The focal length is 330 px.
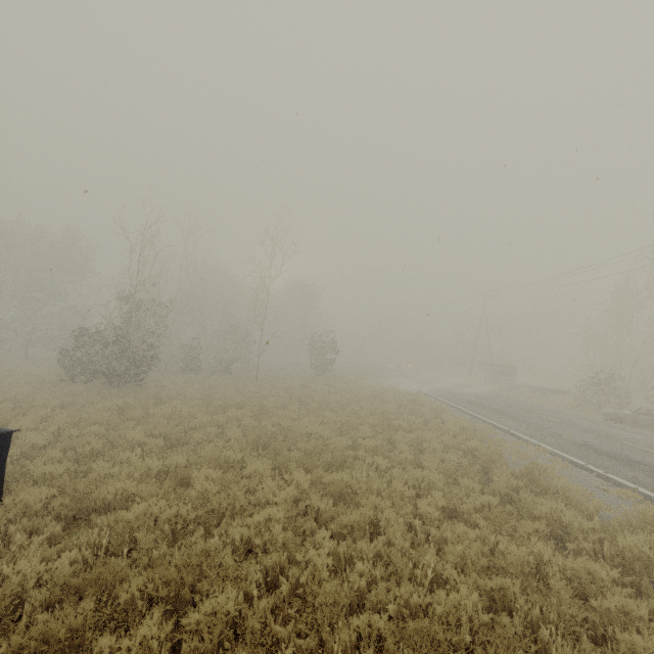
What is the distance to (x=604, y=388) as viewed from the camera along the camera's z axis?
70.0 ft

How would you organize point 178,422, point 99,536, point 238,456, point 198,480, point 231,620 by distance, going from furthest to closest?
point 178,422 → point 238,456 → point 198,480 → point 99,536 → point 231,620

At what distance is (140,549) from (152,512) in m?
0.75

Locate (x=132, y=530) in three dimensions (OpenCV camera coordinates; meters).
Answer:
(-3.16, 3.31, 5.30)

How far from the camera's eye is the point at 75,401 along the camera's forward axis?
14055mm

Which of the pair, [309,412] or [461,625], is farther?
[309,412]

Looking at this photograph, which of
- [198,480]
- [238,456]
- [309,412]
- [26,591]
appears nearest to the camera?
[26,591]

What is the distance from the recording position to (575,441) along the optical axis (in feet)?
41.3

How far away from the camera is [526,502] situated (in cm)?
674

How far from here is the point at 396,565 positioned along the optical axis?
15.3 ft

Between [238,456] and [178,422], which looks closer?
[238,456]

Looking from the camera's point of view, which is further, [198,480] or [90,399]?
[90,399]

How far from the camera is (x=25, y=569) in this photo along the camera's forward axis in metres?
4.18

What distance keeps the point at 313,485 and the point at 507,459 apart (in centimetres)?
693

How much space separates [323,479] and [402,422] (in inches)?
253

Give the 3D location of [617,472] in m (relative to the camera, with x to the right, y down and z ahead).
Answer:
(8.44, 4.23, 9.49)

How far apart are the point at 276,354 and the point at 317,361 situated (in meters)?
21.5

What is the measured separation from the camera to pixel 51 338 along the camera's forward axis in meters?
31.3

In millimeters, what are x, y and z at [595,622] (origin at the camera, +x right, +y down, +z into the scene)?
(3464, 3820, 4223)

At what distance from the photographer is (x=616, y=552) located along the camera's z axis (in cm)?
535

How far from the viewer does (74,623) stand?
3.38 m
